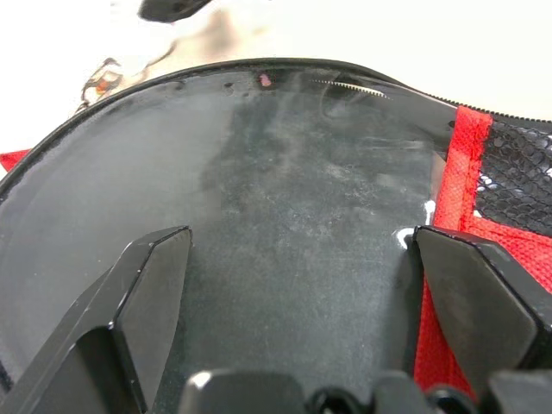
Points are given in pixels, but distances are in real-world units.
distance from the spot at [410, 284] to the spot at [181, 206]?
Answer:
around 0.078 metres
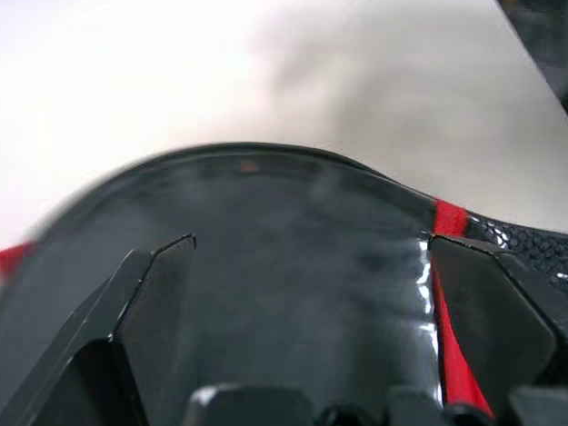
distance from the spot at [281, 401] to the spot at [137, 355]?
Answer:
around 0.028 metres
